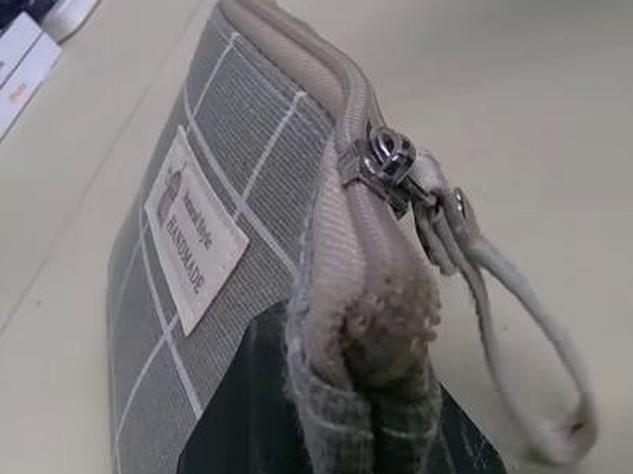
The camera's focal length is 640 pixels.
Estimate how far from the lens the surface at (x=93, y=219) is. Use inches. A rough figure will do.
~12 inches
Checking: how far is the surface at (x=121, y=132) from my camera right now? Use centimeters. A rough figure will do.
~36 centimeters
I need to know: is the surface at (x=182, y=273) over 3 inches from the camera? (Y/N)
Y
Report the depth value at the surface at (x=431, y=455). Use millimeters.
~66 millimeters
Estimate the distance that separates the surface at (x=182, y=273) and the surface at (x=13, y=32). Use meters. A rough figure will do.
~0.53 meters
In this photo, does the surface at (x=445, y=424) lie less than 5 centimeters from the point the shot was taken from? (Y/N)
N
